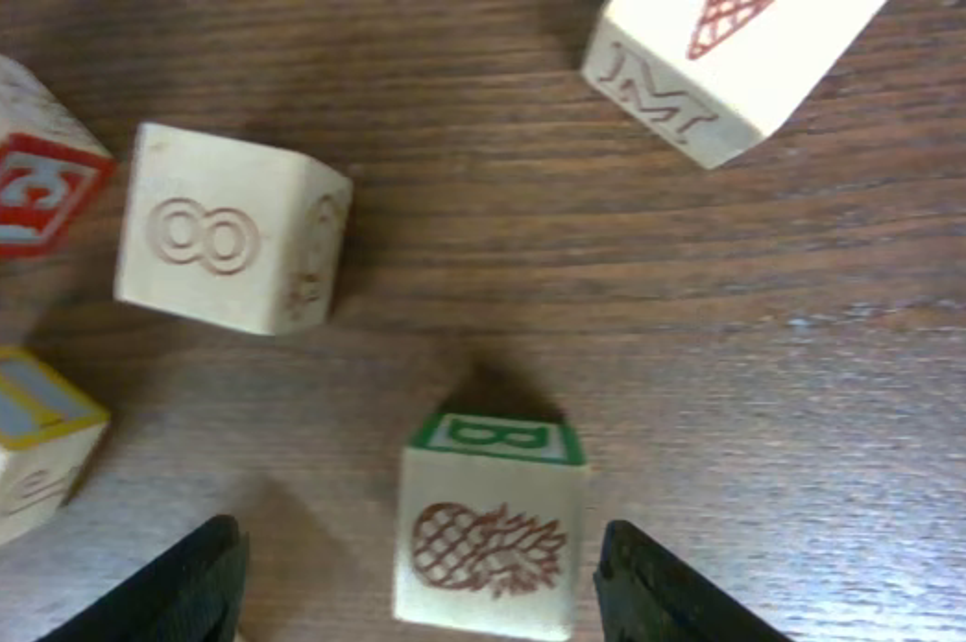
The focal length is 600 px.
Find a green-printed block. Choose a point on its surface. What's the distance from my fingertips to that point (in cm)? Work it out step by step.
Where the fingertips would meet: pixel (416, 549), depth ≈ 9.5 cm
Green-printed block: pixel (462, 434), depth ≈ 10.9 cm
Ahead = object depth - fingertip depth = 10.9 - 9.5 = 1.4 cm
Right of the fingertips ≈ 0.8 cm
Down from the fingertips ≈ -1.6 cm
Total distance = √(ahead² + right² + down²) = √(1.4² + 0.8² + (-1.6)²) = 2.3 cm
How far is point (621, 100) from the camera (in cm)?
11.3
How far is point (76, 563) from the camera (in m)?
0.15
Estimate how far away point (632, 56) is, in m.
0.09
